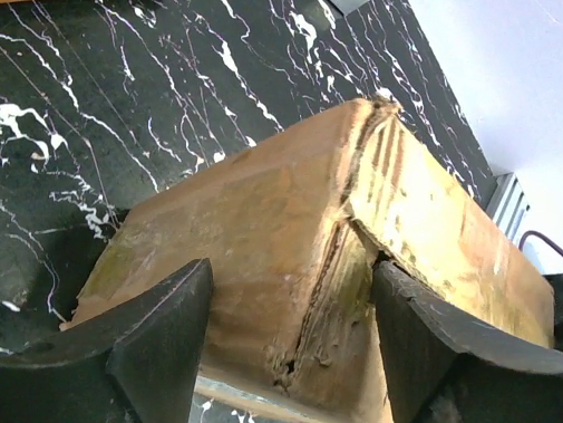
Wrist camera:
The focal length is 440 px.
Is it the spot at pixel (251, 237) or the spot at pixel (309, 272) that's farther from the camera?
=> The spot at pixel (251, 237)
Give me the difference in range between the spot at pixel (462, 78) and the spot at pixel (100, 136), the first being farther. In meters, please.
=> Approx. 0.394 meters
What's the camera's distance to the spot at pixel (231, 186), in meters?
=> Approx. 0.192 meters
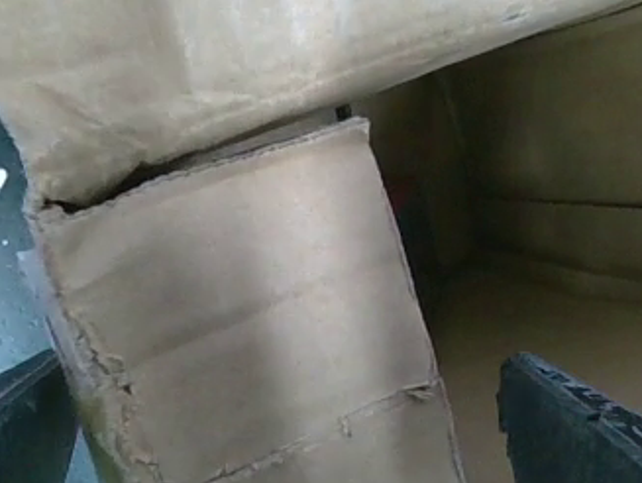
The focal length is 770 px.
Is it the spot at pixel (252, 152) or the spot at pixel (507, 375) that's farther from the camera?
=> The spot at pixel (507, 375)
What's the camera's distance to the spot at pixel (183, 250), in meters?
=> Approx. 0.105 meters
